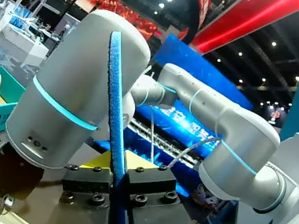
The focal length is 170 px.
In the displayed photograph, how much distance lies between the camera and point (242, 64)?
199.51 inches

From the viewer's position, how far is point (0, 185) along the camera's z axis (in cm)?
13.6

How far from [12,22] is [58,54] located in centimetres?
537.0

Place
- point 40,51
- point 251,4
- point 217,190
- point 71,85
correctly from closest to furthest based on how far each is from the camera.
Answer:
point 71,85 → point 217,190 → point 251,4 → point 40,51

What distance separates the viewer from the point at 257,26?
2.636 meters

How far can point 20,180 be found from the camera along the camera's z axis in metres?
0.150

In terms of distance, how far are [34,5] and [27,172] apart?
607.6cm

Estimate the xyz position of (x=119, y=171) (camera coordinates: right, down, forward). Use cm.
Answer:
(-1.6, 3.4, 8.8)

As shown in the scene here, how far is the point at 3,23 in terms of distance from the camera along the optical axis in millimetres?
2657

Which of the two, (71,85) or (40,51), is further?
(40,51)

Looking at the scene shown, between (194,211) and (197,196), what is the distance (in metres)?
0.444

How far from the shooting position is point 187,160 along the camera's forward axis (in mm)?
2609

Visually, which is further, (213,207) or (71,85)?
(213,207)

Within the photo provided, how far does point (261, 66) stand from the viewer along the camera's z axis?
4403 millimetres

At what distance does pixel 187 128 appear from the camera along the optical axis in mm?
2419

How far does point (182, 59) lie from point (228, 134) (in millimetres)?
2119

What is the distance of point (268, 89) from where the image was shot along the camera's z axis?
4.930 metres

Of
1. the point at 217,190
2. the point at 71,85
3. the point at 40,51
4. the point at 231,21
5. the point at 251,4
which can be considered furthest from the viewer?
the point at 40,51

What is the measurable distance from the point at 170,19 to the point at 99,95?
602.7cm

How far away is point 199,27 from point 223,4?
106.8 cm

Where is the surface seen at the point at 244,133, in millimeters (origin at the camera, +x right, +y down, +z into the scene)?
(190, 48, 291)

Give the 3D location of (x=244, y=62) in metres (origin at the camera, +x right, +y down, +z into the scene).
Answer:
(3.335, -1.571, 4.880)

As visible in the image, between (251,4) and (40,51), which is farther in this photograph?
(40,51)
